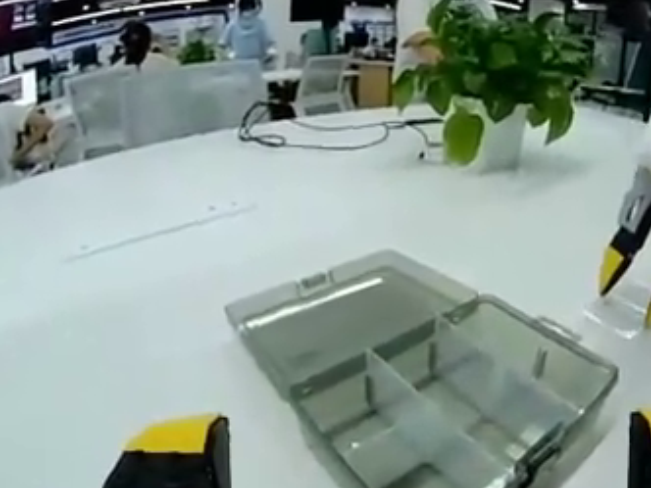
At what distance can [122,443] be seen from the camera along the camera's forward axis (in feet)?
0.762

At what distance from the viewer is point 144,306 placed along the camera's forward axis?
0.375 m

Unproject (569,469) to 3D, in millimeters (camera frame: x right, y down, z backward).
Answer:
(135, 137, -186)

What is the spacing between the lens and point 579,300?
333 mm

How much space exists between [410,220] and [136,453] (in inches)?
18.15

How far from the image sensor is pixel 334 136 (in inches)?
37.67

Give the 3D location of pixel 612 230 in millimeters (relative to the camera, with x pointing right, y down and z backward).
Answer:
(380, -18, -455)

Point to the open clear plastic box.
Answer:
(446, 404)

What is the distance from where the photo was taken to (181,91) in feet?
3.484

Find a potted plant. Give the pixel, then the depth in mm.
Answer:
[495,85], 605 mm

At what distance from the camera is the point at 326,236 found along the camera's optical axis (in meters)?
0.486

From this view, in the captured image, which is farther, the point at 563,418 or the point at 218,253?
the point at 218,253

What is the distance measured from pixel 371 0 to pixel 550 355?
20.242ft

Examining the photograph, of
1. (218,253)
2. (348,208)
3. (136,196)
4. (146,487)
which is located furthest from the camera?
(136,196)

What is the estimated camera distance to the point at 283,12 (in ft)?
16.026

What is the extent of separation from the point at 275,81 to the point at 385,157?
250.1 cm

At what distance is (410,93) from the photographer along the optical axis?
2.185 ft

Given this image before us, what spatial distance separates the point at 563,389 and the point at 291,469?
0.599 ft

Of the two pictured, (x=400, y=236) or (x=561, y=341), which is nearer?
(x=561, y=341)
